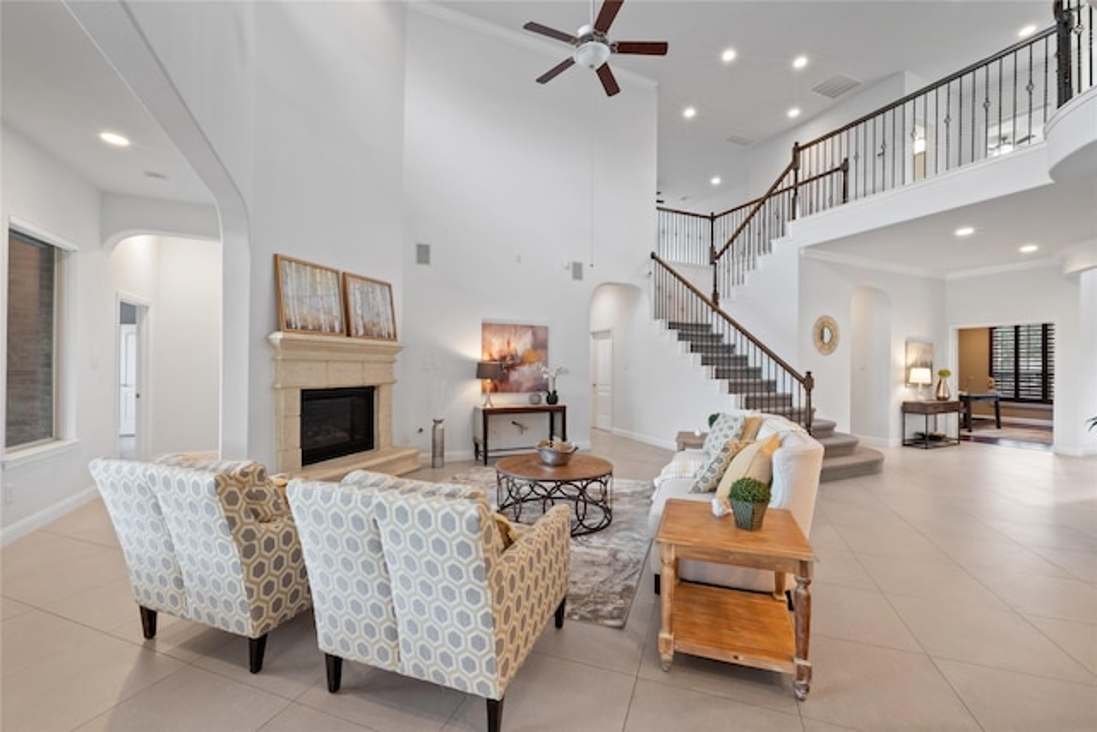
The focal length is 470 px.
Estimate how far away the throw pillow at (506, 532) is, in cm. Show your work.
Edges: (497, 513), (507, 549)
Physical span ≈ 16.4 cm
Span in pixels = sqrt((507 - 497)^2 + (549 - 513)^2) = 37 px
Depth = focal length * physical span / span in pixels = 470 * 16.4 / 37 = 208.3 cm
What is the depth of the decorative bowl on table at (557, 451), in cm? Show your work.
Edges: (537, 450), (577, 450)
Physical span ≈ 34.5 cm
Span in pixels = 577 - 537 = 40 px
Depth = focal length * physical span / span in pixels = 470 * 34.5 / 40 = 405.4 cm
